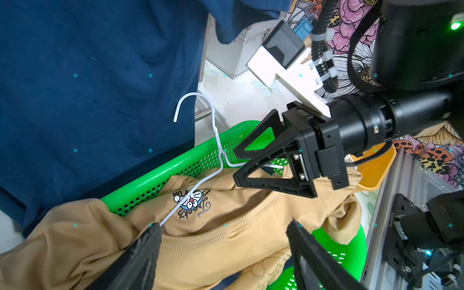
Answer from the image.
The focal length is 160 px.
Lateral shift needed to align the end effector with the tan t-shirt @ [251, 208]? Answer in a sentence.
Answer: Centering the tool tip on the tan t-shirt @ [251, 208] calls for a sideways translation of 33 millimetres to the right.
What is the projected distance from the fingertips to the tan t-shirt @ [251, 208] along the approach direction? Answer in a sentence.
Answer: Only counting the approach direction, the tan t-shirt @ [251, 208] is forward of the fingertip plane by 98 millimetres.
